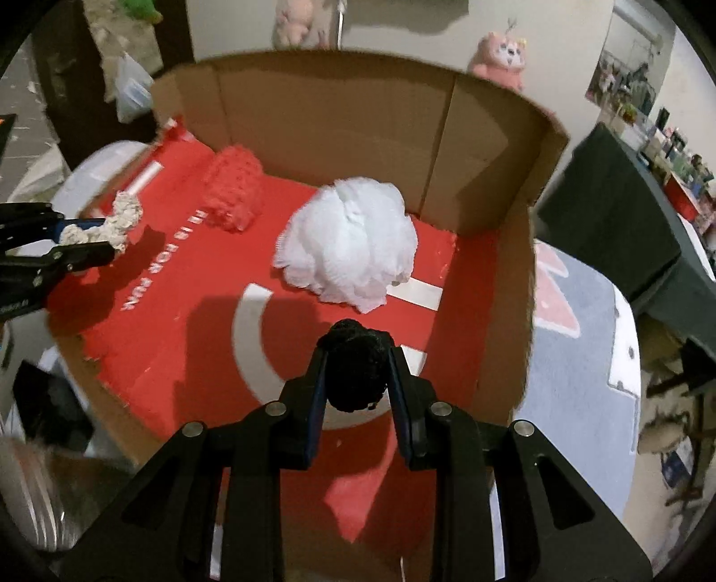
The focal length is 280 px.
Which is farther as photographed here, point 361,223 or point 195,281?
point 195,281

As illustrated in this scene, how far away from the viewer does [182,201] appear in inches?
9.63

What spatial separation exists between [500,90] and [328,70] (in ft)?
0.397

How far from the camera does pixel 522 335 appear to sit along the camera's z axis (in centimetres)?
10.8

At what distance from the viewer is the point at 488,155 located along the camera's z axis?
164 millimetres

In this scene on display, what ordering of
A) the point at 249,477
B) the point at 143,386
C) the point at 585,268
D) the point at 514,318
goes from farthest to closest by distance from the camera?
the point at 585,268
the point at 143,386
the point at 514,318
the point at 249,477

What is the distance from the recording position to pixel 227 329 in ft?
0.585

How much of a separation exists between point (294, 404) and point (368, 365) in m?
0.037

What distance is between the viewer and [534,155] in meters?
0.143

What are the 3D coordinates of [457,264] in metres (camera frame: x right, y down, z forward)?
(0.083, -0.017, 0.217)

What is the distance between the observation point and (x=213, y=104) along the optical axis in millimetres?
209

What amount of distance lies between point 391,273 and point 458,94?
12.8 cm

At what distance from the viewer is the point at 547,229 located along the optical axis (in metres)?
0.958

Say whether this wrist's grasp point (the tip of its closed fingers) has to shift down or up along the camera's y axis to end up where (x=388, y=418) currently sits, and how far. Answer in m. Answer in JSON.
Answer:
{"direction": "down", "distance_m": 0.045}

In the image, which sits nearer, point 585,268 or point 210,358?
point 210,358

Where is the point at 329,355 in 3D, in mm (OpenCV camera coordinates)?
(-11, 28, 109)

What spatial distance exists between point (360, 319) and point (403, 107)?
0.154m

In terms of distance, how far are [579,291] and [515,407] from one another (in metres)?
0.208

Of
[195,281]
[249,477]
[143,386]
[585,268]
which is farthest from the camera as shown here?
[585,268]

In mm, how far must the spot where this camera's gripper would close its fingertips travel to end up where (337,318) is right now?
63

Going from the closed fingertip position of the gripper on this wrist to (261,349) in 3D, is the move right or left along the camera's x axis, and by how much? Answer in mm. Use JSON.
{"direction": "left", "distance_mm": 64}

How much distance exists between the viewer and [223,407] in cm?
15.1

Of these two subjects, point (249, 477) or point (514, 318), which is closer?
point (249, 477)

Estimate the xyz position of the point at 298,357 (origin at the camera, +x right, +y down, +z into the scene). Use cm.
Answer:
(-3.7, 4.6, 17.3)

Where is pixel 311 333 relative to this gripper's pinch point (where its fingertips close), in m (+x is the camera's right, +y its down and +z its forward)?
(-0.031, -0.005, 0.053)

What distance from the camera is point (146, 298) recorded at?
0.187 m

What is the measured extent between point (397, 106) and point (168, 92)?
0.816ft
